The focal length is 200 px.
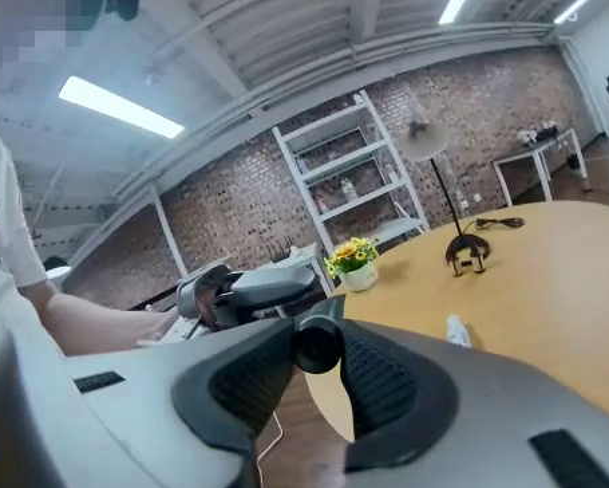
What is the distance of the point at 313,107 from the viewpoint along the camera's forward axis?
7.540 feet

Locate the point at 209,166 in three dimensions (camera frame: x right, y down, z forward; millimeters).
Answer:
(-1396, -1082, 2659)

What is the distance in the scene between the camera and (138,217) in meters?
3.015

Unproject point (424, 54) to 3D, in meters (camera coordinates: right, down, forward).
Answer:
(1.730, -2.712, 1.851)

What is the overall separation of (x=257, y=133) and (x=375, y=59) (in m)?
1.851

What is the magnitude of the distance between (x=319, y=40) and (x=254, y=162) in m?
1.801

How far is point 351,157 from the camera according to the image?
1.737 meters

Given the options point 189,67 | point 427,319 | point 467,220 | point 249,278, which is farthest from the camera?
point 189,67

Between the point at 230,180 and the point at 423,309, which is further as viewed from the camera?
the point at 230,180

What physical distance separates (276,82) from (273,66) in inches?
20.56

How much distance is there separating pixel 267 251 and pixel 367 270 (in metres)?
2.128

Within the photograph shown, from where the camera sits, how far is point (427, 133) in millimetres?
465

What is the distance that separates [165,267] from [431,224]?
4.089 metres

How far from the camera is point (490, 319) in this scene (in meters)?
0.292

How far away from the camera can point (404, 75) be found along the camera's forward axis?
201.0cm

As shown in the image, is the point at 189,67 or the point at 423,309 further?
the point at 189,67

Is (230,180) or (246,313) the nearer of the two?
(246,313)

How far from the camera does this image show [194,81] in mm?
1691

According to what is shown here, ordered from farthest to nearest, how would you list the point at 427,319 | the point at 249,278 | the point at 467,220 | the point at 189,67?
the point at 189,67
the point at 467,220
the point at 427,319
the point at 249,278

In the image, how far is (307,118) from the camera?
233.6 centimetres

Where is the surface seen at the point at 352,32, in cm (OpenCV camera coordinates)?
(52.9, -245.4, 156.4)

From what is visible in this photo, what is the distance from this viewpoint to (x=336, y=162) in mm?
1753

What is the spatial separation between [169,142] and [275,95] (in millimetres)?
1440
